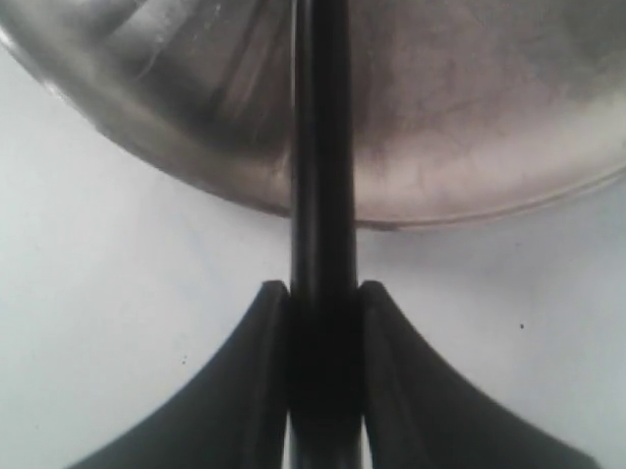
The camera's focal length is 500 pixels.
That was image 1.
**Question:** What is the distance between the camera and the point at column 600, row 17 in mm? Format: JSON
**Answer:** {"answer_mm": 129}

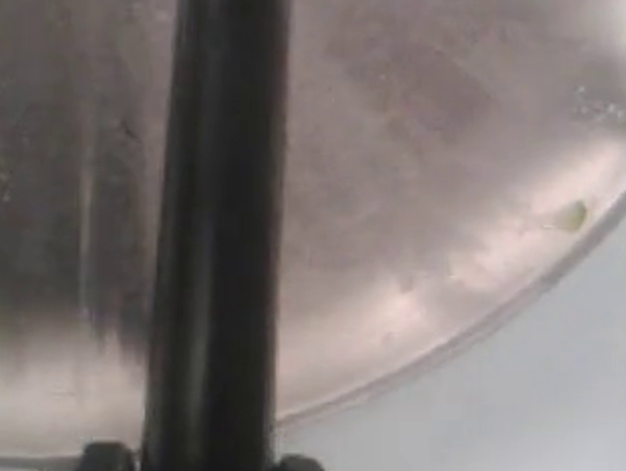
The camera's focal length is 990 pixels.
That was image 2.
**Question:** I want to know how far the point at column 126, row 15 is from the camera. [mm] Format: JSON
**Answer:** {"answer_mm": 158}

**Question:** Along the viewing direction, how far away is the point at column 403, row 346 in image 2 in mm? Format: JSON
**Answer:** {"answer_mm": 178}

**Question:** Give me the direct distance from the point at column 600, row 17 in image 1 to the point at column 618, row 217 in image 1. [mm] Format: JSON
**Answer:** {"answer_mm": 55}

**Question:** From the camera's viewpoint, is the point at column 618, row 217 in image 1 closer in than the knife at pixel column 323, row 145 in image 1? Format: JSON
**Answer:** {"answer": false}

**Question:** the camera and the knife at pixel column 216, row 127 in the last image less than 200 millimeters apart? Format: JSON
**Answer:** {"answer": true}

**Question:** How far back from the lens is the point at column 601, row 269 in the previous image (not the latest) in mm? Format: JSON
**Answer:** {"answer_mm": 147}

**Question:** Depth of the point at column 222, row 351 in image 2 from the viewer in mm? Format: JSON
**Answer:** {"answer_mm": 109}

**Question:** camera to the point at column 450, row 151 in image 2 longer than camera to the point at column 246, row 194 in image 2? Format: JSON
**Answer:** {"answer": true}

